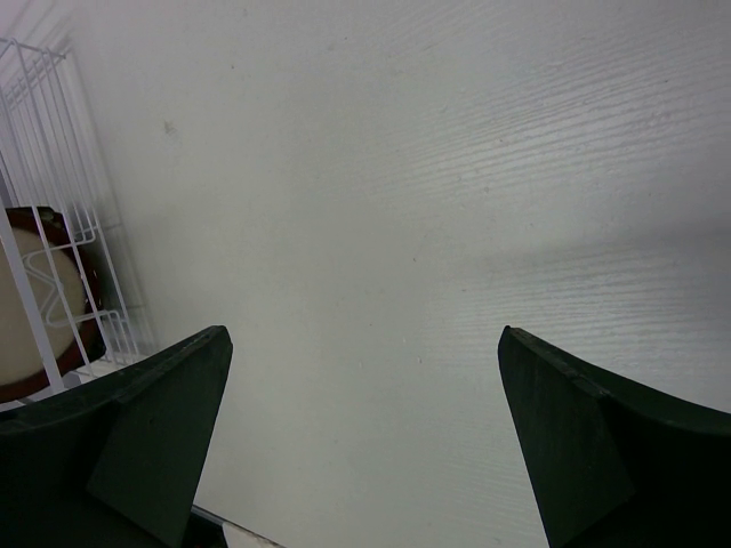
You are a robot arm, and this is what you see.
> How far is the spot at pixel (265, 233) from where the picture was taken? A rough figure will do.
36 centimeters
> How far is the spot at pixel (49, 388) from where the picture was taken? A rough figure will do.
49 centimeters
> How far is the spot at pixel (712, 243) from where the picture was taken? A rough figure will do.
18 centimeters
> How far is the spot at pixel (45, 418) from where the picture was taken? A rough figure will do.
7 centimeters
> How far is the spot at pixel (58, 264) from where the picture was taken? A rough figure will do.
51 centimeters
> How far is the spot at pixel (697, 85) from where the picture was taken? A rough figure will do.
18 centimeters
